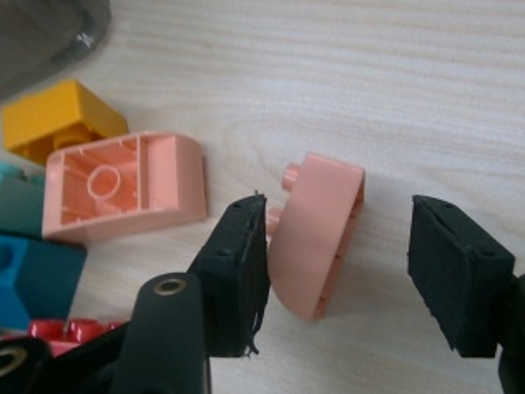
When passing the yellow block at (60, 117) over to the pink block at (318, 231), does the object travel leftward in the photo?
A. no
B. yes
A
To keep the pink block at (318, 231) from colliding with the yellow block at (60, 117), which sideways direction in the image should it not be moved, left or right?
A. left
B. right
A
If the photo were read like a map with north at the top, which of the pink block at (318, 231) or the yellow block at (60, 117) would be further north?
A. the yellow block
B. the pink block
A
